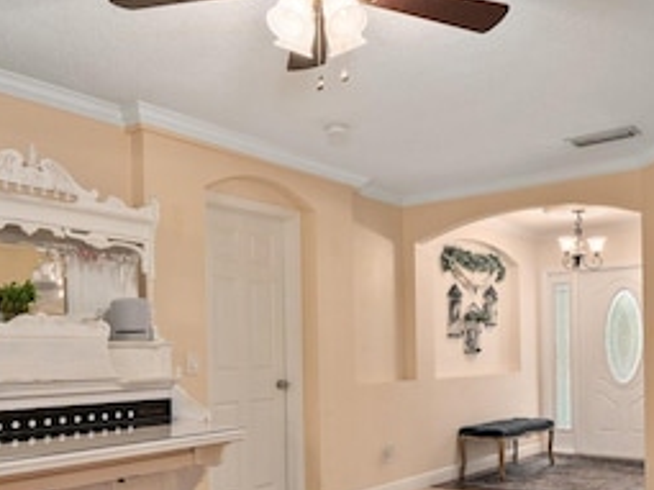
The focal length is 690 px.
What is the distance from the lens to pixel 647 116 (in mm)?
4021

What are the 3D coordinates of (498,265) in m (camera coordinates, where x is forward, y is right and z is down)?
(7.40, 1.84, 0.26)

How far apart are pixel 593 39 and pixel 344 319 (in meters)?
2.63

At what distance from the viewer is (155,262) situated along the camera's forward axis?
12.3 feet

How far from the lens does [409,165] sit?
5.01 metres

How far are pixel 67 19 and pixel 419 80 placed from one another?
1.59m

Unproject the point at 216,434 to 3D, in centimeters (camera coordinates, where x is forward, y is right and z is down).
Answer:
(297, -48, 85)

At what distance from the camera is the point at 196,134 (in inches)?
161

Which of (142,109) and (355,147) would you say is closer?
(142,109)

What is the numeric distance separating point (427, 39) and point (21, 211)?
1.84 m

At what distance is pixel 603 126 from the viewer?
421 centimetres

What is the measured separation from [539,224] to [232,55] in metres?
5.11

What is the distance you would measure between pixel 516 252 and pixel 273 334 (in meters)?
3.84

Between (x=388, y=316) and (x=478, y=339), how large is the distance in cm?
157

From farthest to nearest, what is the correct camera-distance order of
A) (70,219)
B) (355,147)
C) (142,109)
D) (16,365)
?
(355,147), (142,109), (70,219), (16,365)

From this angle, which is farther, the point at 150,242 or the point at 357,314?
the point at 357,314

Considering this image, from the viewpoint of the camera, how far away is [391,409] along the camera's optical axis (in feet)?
17.9

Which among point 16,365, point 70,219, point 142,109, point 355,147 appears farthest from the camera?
point 355,147

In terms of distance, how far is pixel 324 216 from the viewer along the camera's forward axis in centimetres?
500

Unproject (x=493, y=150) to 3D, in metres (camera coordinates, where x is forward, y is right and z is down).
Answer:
(4.66, 1.10, -0.58)

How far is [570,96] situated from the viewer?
3.73 meters

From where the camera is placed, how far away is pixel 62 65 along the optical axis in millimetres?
3327
